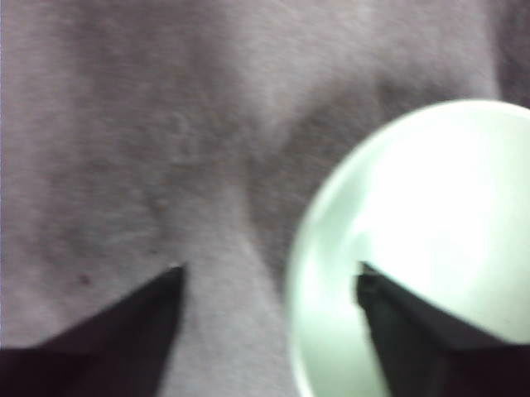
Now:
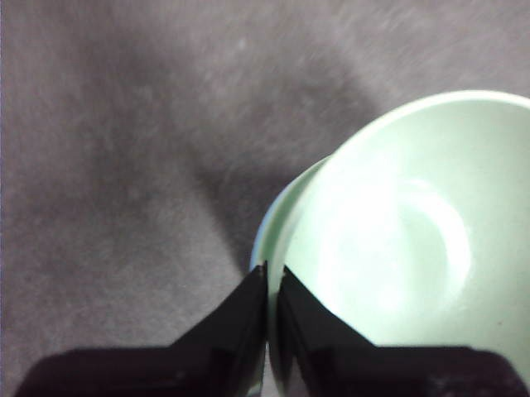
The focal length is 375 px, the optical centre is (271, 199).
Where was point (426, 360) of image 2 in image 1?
on the gripper
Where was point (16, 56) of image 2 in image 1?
out of view
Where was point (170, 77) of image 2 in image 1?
out of view
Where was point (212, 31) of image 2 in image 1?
out of view
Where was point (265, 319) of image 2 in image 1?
on the gripper
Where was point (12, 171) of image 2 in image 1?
out of view
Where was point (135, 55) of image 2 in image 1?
out of view
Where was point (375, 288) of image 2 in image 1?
out of view
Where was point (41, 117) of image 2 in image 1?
out of view
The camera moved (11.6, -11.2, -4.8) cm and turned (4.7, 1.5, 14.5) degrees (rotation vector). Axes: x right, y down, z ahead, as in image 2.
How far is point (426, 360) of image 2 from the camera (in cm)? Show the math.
Same point in image 1: it moves with the camera, so can't triangulate
Depth ≈ 5.5 cm
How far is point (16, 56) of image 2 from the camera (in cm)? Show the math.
Same point in image 1: out of view, so can't triangulate
Depth ≈ 24.4 cm
